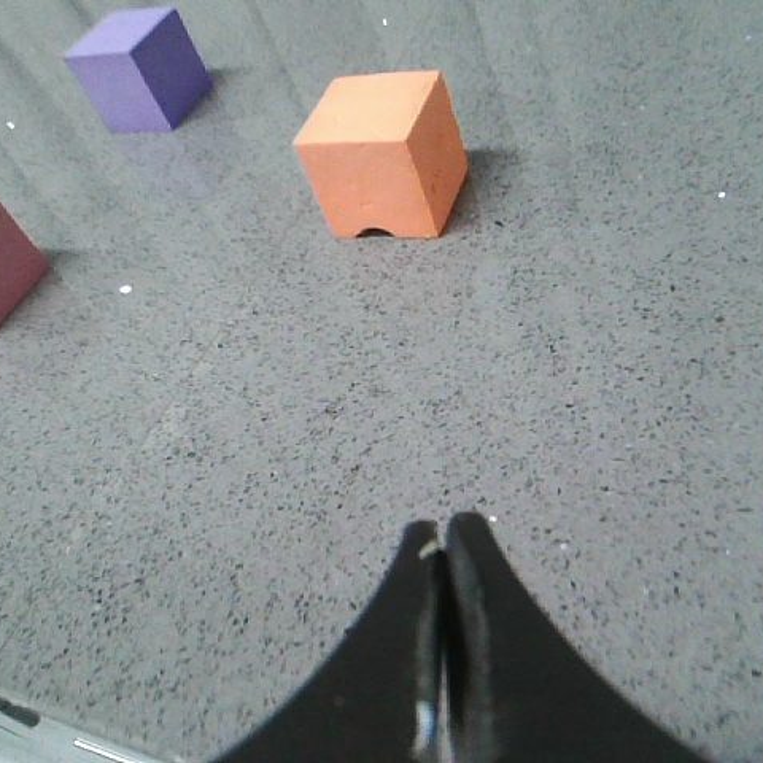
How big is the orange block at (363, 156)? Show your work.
Physical span ≈ 8.8 cm
Endpoints: (301, 159), (463, 152)
Span in pixels = √((463 - 301)² + (159 - 152)²) = 162 px
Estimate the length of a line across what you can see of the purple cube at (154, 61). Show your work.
Physical span ≈ 8.1 cm
Endpoints: (92, 101), (189, 40)
Span in pixels = √((189 - 92)² + (101 - 40)²) = 115 px
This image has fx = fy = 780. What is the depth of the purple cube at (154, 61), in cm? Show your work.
Depth = focal length · physical span / span in pixels = 780 · 8.1 / 115 = 54.9 cm
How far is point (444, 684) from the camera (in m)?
0.098
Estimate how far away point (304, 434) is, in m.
0.338
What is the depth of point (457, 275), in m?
0.384
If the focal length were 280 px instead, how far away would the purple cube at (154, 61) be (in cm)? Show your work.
Depth = focal length · physical span / span in pixels = 280 · 8.1 / 115 = 19.7 cm
